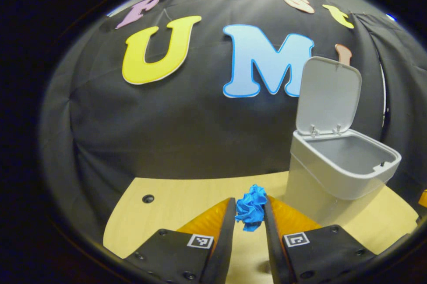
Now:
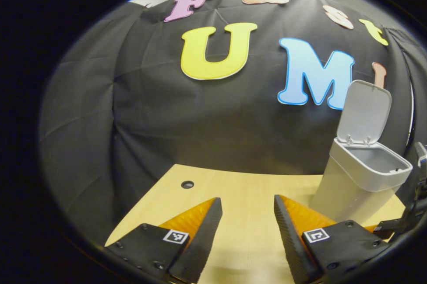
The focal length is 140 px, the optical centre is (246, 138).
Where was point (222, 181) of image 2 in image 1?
[183, 191]
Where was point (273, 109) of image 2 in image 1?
[221, 106]
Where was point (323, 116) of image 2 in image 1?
[282, 106]
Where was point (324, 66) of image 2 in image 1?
[277, 50]
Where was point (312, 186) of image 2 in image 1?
[281, 185]
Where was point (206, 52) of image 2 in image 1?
[146, 53]
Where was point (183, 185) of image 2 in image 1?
[144, 199]
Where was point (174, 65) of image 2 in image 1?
[117, 73]
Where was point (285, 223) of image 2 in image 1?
on the gripper
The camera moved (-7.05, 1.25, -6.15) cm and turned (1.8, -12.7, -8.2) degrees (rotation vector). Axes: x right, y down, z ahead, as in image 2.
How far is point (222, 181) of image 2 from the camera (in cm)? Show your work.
Match in image 1: (183, 191)
Lens distortion: too large to triangulate
Estimated depth: about 57.6 cm
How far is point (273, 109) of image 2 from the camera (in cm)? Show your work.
Match in image 1: (221, 106)
Lens distortion: too large to triangulate
Estimated depth: about 53.7 cm
